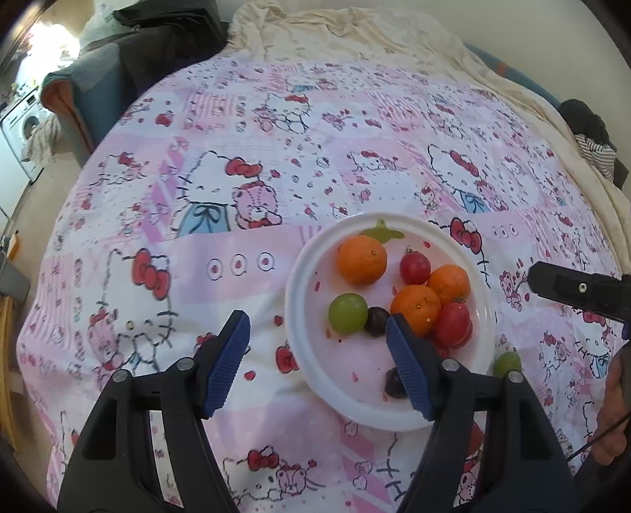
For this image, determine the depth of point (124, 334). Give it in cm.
14.7 centimeters

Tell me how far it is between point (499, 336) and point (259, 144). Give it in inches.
14.0 inches

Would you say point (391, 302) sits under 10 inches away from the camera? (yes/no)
Yes

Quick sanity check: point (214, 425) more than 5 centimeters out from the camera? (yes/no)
Yes

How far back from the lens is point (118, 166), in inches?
8.0 inches

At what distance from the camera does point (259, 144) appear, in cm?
28.2 centimeters

